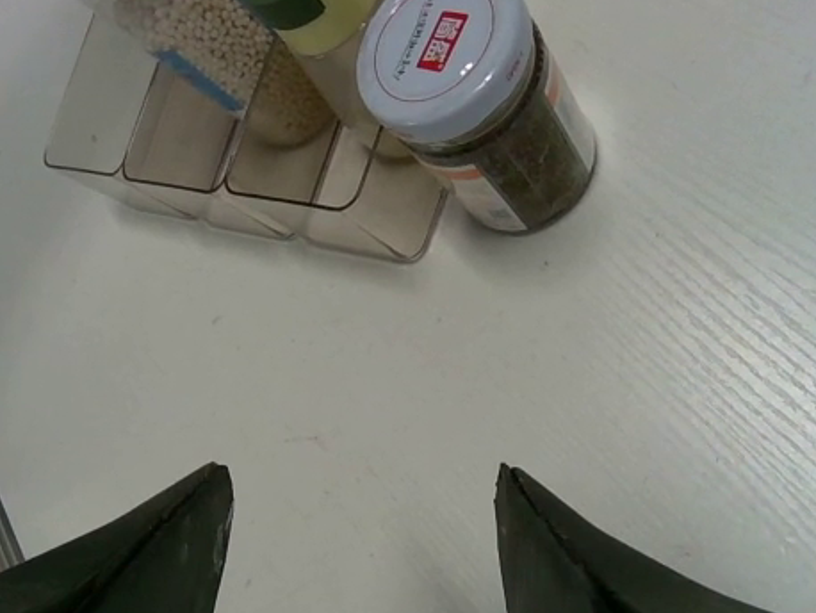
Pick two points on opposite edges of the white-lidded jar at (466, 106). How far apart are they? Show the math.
Physical size ≈ 5.8 cm
Opposite edges: (403, 140), (553, 62)
Apparent size = sqrt((553 - 403)^2 + (140 - 62)^2) = 169 px
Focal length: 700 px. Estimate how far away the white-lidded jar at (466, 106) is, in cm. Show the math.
Depth = focal length * physical size / apparent size = 700 * 5.8 / 169 = 24.0 cm
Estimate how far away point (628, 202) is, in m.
0.285
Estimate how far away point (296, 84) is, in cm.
34.0
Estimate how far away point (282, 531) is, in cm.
34.2
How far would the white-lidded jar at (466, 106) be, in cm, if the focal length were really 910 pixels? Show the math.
Depth = focal length * physical size / apparent size = 910 * 5.8 / 169 = 31.2 cm
